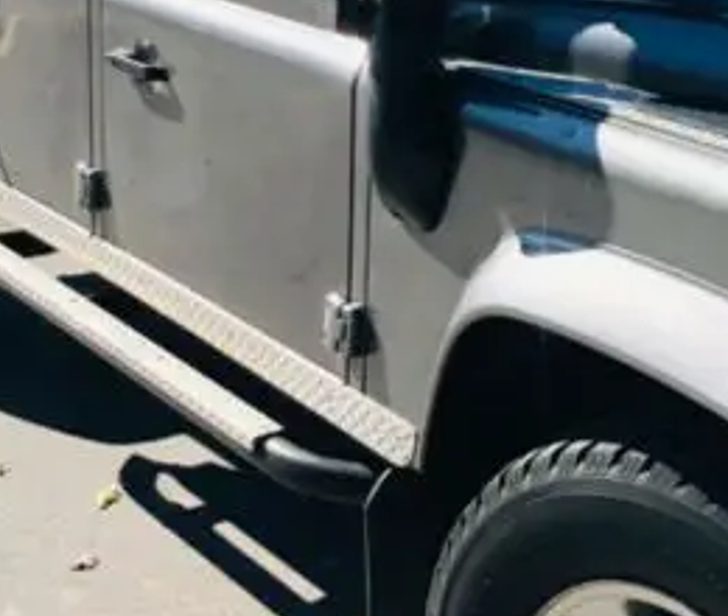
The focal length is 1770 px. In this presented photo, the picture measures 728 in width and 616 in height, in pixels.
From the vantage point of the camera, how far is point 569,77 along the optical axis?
110 inches

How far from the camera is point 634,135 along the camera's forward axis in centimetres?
255

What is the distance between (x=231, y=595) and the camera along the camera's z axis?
418cm

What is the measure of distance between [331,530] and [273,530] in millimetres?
144

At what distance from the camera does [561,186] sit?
8.64 ft

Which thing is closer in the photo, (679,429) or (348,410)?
(679,429)

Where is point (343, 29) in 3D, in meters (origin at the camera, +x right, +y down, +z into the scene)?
(-0.04, -0.49, 3.10)

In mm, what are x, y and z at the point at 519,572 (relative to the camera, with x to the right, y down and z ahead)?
(235, 398, 2698)

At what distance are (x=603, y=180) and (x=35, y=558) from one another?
226cm

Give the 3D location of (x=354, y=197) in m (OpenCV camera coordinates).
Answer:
(-0.02, -0.19, 3.10)

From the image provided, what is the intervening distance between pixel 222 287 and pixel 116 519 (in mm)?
1209

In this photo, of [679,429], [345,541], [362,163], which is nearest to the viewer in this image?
[679,429]

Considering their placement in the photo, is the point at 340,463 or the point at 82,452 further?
the point at 82,452

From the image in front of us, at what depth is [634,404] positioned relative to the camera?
267 centimetres

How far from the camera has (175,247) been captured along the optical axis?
3.69m

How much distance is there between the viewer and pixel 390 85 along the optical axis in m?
2.85

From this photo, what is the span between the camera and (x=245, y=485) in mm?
4742

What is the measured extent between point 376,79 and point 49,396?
271 centimetres

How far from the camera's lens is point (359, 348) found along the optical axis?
125 inches

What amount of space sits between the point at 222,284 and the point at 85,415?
5.75ft

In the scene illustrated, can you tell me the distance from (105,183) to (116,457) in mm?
1198

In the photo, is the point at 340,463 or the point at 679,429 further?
the point at 340,463

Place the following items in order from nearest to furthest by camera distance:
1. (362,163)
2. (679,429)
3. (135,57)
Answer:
(679,429), (362,163), (135,57)
